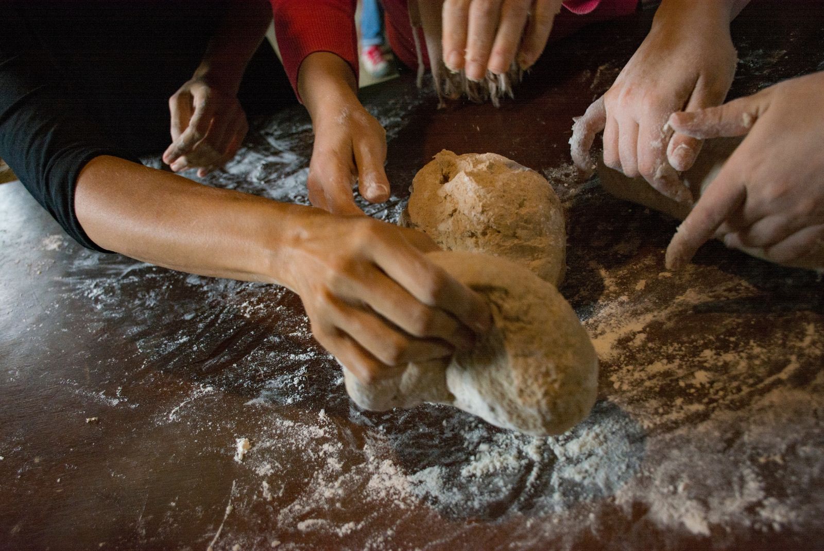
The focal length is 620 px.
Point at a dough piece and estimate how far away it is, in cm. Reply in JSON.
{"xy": [504, 360], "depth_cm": 45.2}
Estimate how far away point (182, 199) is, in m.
0.602
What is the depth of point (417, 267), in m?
0.407
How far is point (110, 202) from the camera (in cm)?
63.5
